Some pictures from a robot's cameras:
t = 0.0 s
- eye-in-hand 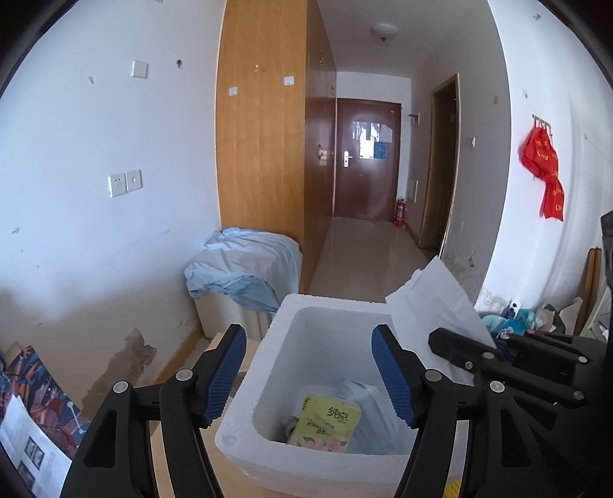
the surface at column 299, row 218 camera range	142.8 centimetres
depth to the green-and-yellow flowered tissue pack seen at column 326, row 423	16.6 centimetres
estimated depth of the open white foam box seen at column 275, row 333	19.9 centimetres
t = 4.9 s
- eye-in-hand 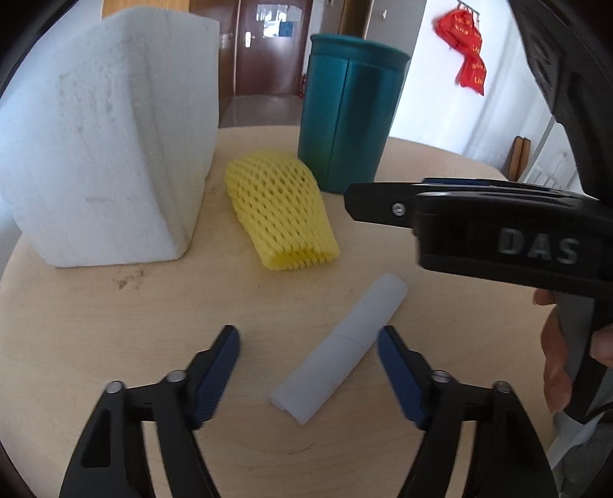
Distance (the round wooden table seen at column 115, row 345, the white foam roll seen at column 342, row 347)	13.9 centimetres
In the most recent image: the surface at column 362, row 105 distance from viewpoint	14.6 centimetres
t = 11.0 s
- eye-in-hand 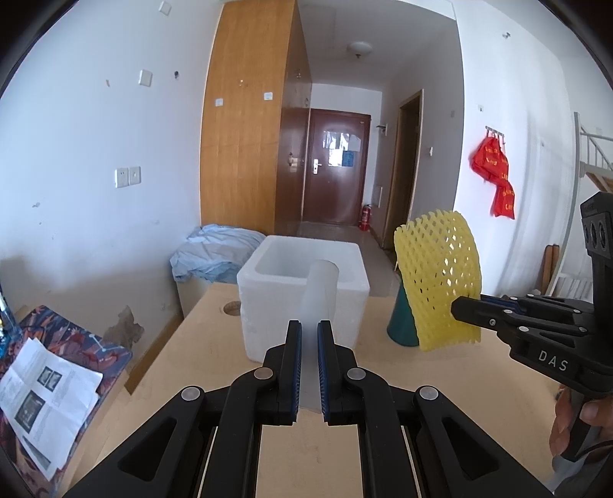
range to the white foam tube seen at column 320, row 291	14.1 centimetres
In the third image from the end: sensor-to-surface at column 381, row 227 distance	340.5 centimetres
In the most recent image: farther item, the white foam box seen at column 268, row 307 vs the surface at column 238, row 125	the surface at column 238, row 125
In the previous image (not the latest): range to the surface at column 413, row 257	17.6 centimetres
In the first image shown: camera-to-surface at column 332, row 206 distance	353.6 centimetres
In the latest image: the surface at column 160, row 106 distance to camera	85.3 centimetres
